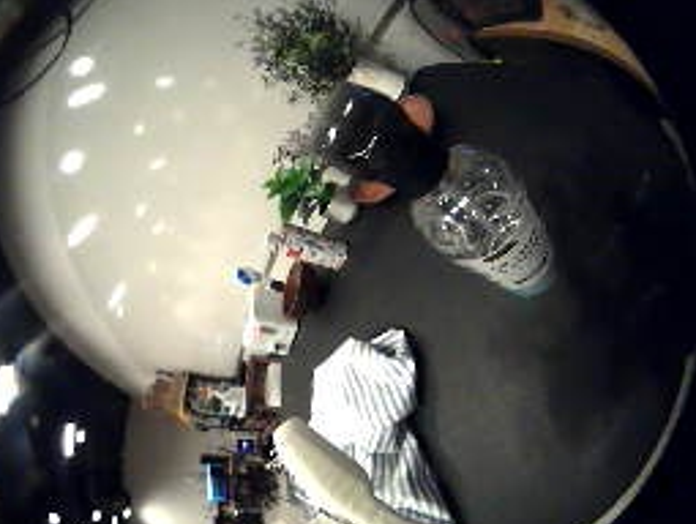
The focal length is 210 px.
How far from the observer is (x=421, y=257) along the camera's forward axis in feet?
1.018

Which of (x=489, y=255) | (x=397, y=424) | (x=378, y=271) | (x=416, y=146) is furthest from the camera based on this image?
(x=378, y=271)

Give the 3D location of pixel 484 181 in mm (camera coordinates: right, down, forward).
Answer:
(61, -36, 80)

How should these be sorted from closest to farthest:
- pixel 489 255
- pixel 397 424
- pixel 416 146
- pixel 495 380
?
pixel 416 146 → pixel 489 255 → pixel 495 380 → pixel 397 424

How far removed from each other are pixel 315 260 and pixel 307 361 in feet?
1.042

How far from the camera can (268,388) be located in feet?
3.744

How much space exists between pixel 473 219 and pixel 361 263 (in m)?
0.384

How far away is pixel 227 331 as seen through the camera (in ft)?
4.231

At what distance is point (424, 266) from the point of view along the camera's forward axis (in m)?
0.302

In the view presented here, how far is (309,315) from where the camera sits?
2.182 feet

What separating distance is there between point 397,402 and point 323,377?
5.75 inches

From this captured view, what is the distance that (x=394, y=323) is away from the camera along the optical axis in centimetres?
32.1

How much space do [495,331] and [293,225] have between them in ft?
1.473

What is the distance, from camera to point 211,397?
1080 millimetres

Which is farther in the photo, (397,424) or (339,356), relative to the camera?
(339,356)

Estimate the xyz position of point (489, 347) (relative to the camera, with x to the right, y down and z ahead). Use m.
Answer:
(0.150, 0.086, 0.182)

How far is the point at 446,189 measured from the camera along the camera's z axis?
0.085 meters

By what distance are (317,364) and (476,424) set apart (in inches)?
16.91

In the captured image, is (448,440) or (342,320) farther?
(342,320)

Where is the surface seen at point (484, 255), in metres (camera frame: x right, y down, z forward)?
(0.072, -0.004, 0.099)

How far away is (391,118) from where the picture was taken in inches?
2.35

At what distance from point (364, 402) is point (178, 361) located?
7.336ft

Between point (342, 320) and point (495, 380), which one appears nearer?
point (495, 380)
